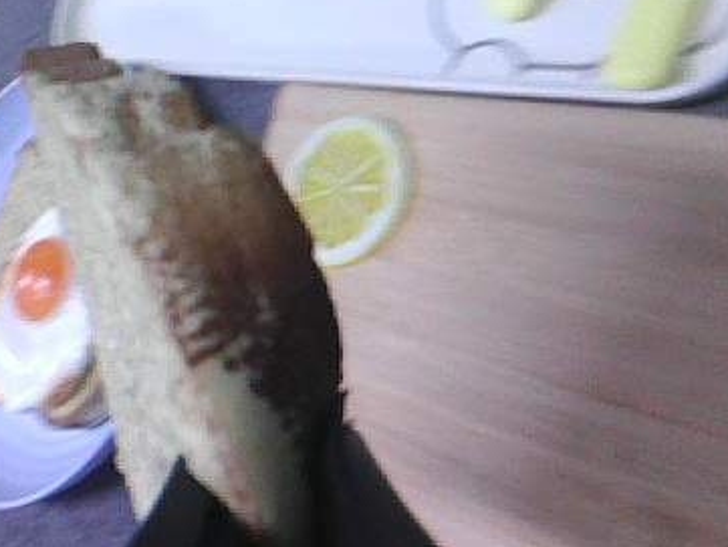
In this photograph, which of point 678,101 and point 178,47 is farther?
point 178,47

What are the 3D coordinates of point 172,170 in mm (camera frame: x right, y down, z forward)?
(-20, -11, 101)

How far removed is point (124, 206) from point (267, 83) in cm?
33.3

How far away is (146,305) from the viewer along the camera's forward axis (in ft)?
0.336

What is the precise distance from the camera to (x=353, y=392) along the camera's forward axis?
1.116ft

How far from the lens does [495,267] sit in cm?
31.9

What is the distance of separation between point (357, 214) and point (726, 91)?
0.400ft

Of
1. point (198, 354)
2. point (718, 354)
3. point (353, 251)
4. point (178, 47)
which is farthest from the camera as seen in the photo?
point (178, 47)

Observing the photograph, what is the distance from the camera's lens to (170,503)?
0.311ft

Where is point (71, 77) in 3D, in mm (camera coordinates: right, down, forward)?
(-42, -28, 139)

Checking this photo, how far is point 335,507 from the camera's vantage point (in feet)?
0.305

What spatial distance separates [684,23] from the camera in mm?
310

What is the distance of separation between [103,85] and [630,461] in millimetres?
204

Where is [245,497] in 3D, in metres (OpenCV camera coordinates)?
(-0.011, 0.021, 0.095)

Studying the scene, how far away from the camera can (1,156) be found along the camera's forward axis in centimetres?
52.0

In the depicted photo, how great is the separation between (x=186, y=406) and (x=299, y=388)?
1.2 cm

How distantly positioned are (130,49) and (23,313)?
5.85 inches

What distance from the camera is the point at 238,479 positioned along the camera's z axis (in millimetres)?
98

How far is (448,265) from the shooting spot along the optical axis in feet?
1.081

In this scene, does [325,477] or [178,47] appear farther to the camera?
[178,47]

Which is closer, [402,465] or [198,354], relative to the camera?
[198,354]

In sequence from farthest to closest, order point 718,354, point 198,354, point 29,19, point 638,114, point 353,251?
1. point 29,19
2. point 353,251
3. point 638,114
4. point 718,354
5. point 198,354
